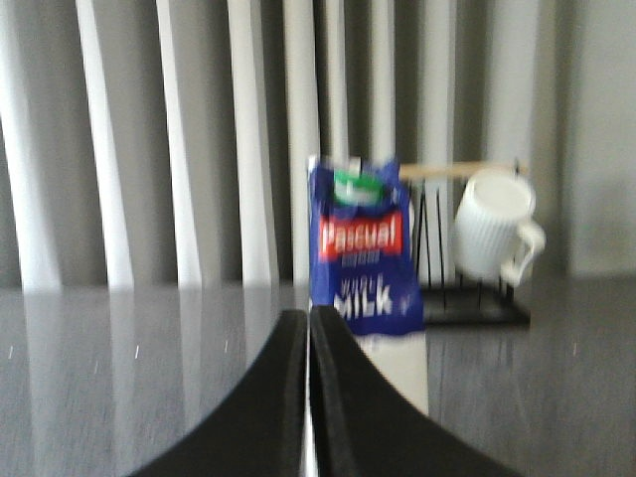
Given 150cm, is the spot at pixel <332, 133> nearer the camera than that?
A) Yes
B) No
A) Yes
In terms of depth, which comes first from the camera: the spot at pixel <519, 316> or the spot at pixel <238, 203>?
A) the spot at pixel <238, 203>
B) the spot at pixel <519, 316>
B) the spot at pixel <519, 316>
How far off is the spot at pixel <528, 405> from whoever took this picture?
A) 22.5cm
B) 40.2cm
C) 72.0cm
B) 40.2cm
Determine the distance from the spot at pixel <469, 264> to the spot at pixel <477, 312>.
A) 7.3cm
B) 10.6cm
A) 7.3cm
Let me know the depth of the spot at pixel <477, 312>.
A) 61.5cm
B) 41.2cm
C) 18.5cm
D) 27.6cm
A) 61.5cm
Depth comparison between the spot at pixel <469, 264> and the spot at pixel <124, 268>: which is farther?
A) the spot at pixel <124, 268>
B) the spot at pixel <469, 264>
A) the spot at pixel <124, 268>
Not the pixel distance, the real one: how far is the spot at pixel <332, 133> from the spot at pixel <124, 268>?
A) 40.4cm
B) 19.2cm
A) 40.4cm
